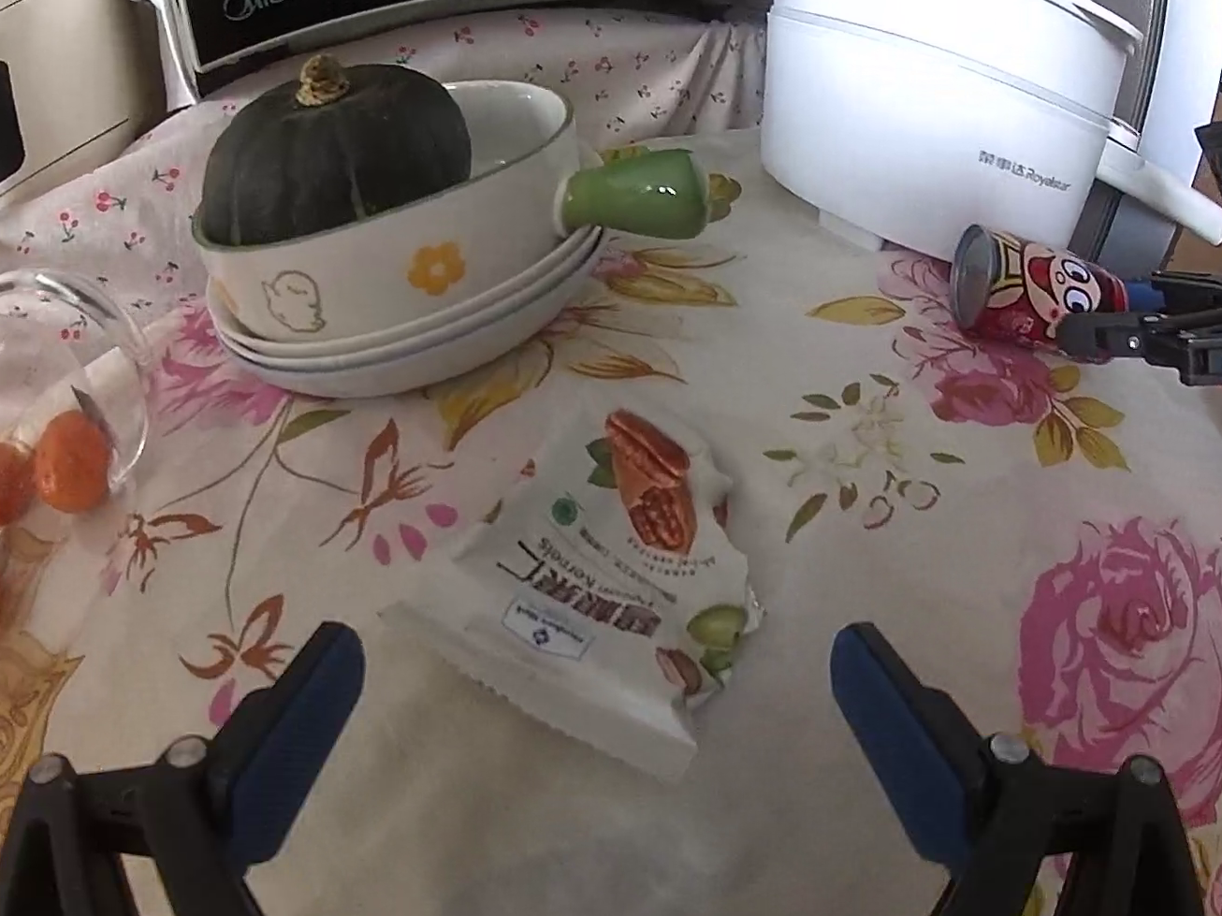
The real width of the white pecan snack packet is roughly 6.8 centimeters.
From the white electric pot seen at 939,84 to the red cartoon can seen at 1012,287 it is 9.8 centimeters.
Out of the dark green squash and the red cartoon can, the one further from the camera is the red cartoon can.
